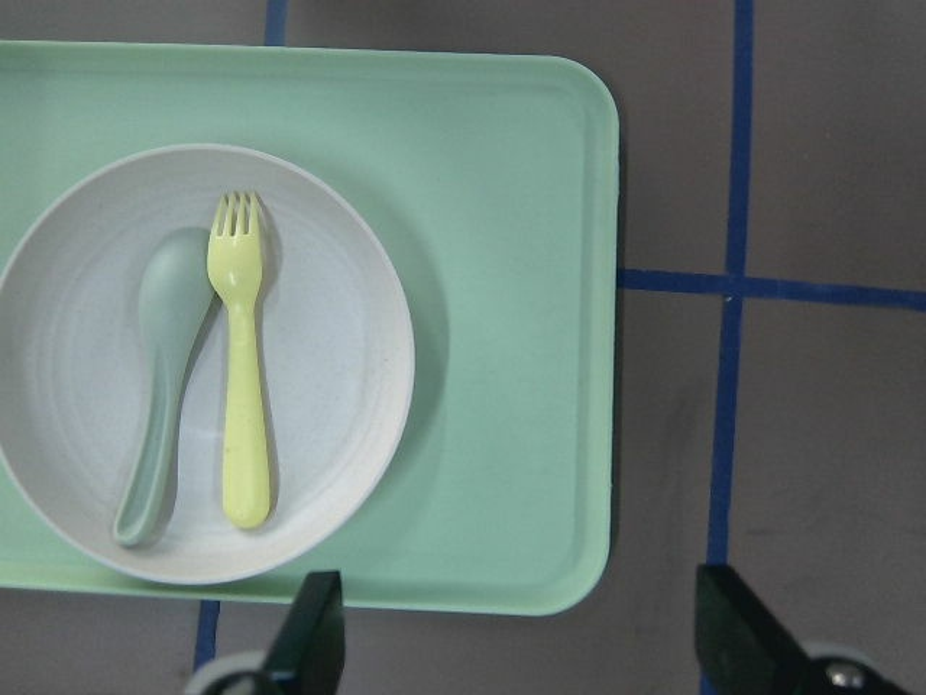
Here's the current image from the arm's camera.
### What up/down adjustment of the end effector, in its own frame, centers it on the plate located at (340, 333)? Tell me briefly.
Move 48 mm up.

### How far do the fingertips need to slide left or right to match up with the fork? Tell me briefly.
Should be 117 mm left.

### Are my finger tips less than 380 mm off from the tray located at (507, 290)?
Yes

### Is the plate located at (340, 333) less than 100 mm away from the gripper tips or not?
No

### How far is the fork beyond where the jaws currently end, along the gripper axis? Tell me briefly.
That'd be 157 mm.

